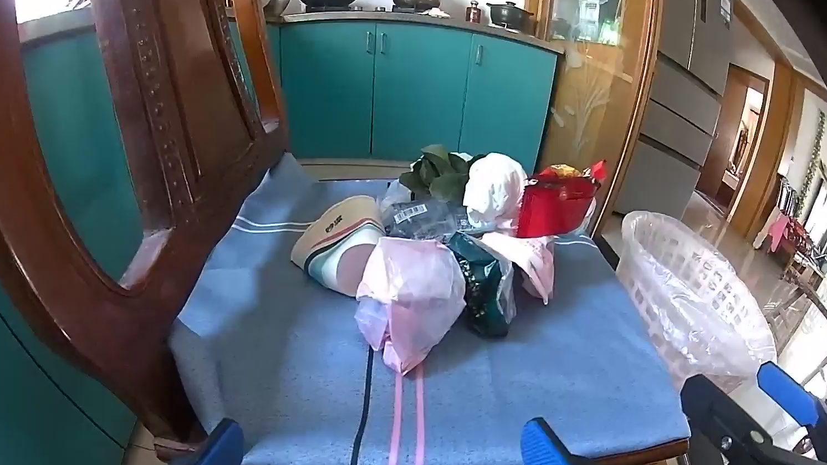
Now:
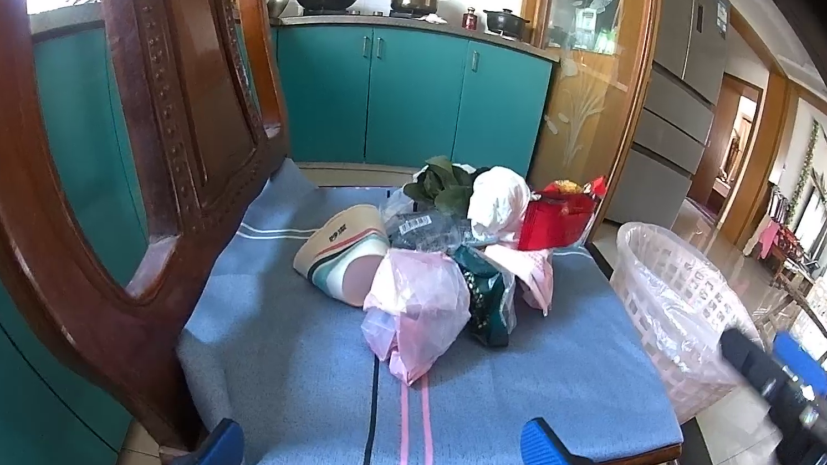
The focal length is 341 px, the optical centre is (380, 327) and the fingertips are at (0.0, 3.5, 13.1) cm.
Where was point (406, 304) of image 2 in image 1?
[398, 293]
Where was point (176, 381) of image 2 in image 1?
[169, 373]
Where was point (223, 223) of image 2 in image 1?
[218, 216]
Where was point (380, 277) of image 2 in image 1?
[372, 265]
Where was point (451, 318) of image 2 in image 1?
[445, 307]
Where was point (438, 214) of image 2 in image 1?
[433, 202]
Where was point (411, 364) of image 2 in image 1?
[404, 354]
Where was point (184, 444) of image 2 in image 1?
[176, 436]
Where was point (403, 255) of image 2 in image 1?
[395, 243]
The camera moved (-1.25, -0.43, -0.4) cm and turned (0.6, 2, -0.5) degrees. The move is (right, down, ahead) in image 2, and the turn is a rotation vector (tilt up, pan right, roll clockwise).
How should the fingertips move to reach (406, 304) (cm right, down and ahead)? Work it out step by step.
Match in image 1: (398, 293)
Lens distortion: small
Corrected for the turn = (398, 293) rotated by (-0.6, -2, 0.5) degrees = (386, 297)
Parallax in x = 386 − 406 = -20 px
Pixels from centre = 386 − 380 = 6 px
Depth = (focal length × move right − pixels from centre × move ahead) / parallax = (341 × (-1.25) − 6 × (-0.4)) / (-20) = (-426.25 − (-2.4)) / (-20) = -423.85 / (-20) = 21.2 cm
Right of the camera = (x − centre x) × depth / focal length = (406 − 380) × 21.2 / 341 = 1.6 cm
Down from the camera = (y − centre y) × depth / focal length = (304 − 327) × 21.2 / 341 = -1.4 cm
Offset = (right, down, depth) − fingertips = (1.6, -1.4, 21.2) − (0.0, 3.5, 13.1) = (1.6, -4.9, 8.1) cm
Between the fingers? no
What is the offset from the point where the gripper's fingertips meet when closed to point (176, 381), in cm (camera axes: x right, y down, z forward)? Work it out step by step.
Match in image 1: (169, 373)
Lens distortion: too large to triangulate
Estimated depth ≈ 17.1 cm
Right of the camera ≈ -11.9 cm
Down from the camera ≈ 3.1 cm
Offset = (right, down, depth) − fingertips = (-11.9, 3.1, 17.1) − (0.0, 3.5, 13.1) = (-11.9, -0.4, 4.0) cm
Between the fingers? no
